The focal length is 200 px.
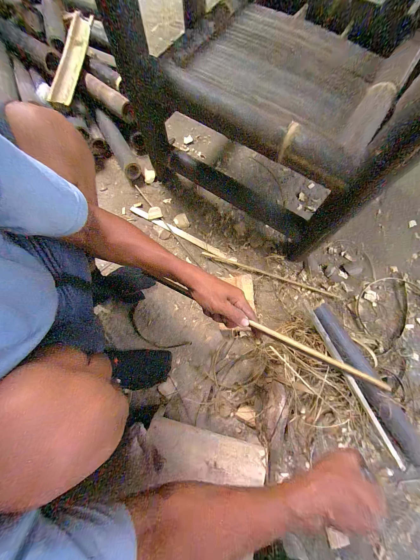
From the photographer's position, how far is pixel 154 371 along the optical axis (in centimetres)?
55.8

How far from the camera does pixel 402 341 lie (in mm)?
582

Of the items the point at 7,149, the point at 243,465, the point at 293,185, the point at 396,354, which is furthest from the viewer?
the point at 293,185

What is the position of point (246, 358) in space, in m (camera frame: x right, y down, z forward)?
(0.107, 0.232, 0.580)

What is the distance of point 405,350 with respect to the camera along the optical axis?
573 mm

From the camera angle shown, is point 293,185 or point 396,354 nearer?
point 396,354

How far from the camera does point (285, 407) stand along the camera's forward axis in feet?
1.615

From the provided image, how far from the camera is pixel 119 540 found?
19.5 centimetres

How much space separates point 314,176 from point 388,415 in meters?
0.628

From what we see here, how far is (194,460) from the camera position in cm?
42.7

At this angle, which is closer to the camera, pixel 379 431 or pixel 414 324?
pixel 379 431

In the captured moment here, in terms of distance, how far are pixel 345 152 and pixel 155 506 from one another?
24.66 inches

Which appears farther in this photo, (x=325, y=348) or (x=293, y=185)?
(x=293, y=185)

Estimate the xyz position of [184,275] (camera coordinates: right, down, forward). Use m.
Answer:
(-0.044, -0.009, 0.339)

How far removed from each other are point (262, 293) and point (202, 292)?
346 millimetres

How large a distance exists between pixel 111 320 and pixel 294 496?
552 mm

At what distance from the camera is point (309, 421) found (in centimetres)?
51.1

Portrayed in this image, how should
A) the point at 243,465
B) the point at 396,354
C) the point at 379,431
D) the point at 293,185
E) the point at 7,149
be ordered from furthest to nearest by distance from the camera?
the point at 293,185 > the point at 396,354 > the point at 379,431 > the point at 243,465 > the point at 7,149

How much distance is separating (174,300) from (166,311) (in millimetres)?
43

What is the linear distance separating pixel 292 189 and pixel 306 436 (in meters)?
0.847

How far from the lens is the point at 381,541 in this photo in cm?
44.3

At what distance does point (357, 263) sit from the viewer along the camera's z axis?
656mm

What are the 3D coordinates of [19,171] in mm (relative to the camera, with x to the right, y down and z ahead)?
(-216, -123, 221)
